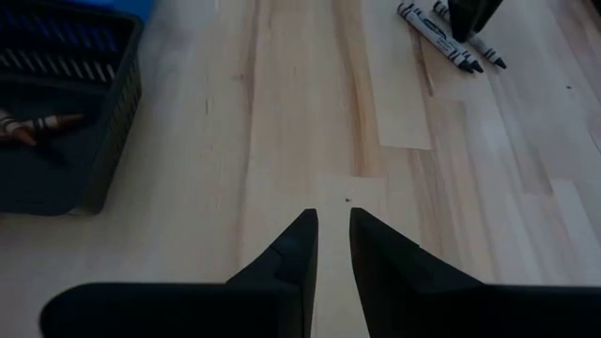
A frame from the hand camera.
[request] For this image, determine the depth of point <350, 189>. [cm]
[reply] 20.2 cm
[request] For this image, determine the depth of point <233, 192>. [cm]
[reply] 18.7 cm
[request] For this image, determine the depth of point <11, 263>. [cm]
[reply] 15.1 cm
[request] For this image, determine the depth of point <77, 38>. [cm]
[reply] 17.1 cm
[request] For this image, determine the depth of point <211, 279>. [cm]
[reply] 16.5 cm
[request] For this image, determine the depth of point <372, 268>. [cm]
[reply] 7.9 cm
